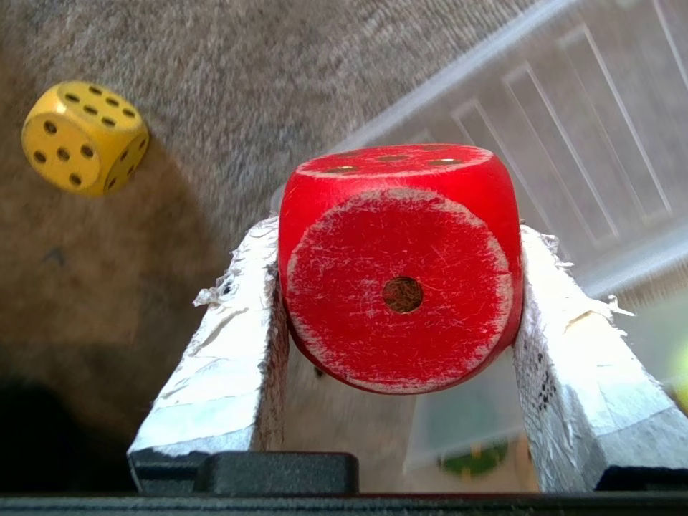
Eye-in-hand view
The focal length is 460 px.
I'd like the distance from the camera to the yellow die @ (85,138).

Around 26.0 centimetres.

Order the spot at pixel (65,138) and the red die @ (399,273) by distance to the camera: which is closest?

The red die @ (399,273) is closer to the camera.

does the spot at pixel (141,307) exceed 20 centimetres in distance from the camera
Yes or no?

yes

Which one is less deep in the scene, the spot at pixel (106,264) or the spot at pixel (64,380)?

The nearer one is the spot at pixel (106,264).

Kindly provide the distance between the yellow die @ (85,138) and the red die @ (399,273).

About 23.7 centimetres.

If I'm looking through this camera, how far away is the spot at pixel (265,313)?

Estimated at 9.6 centimetres.

